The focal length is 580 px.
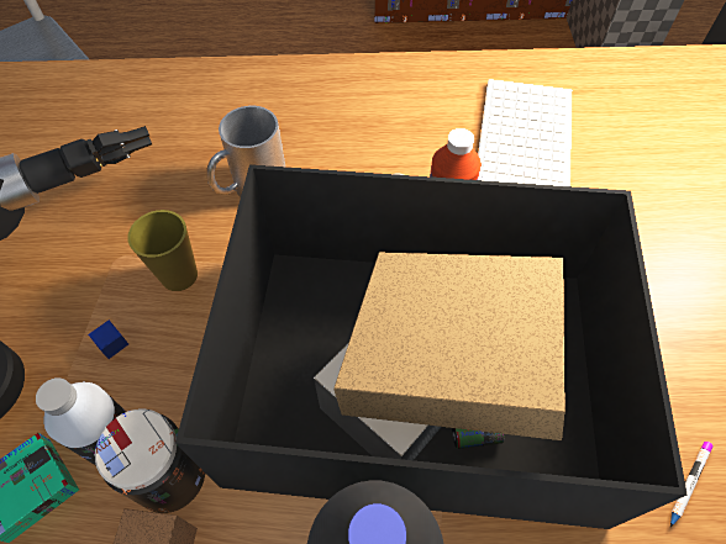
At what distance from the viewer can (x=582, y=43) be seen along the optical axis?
216.1 cm

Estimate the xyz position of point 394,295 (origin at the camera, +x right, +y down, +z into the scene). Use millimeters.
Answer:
(31, 23, 567)

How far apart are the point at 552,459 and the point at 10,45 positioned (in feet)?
5.48

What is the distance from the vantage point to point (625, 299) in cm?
58.3

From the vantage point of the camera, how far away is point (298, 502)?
0.60m

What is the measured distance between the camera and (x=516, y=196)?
621 mm

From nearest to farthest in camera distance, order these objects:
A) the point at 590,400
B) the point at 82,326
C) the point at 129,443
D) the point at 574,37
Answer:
the point at 129,443, the point at 590,400, the point at 82,326, the point at 574,37

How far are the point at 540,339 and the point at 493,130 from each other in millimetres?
455

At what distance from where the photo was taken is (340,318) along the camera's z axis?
71.5 centimetres

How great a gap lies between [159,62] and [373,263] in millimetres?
539

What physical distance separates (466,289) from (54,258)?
55.0 centimetres

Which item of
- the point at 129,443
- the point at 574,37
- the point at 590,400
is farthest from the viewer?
the point at 574,37

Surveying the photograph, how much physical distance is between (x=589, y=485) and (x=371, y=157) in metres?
0.55

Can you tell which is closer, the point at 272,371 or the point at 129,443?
the point at 129,443

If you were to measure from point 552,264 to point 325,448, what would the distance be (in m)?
0.31

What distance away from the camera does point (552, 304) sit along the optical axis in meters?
0.53

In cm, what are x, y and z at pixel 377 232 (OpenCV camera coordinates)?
(1.7, -4.7, 70.1)

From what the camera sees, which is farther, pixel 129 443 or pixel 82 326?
pixel 82 326

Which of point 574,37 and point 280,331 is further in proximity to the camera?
point 574,37

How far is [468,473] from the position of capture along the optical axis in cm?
45.6

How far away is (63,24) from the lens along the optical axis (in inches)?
91.69

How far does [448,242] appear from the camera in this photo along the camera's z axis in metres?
0.70

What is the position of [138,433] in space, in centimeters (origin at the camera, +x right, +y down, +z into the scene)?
(-20.2, 14.6, 52.5)
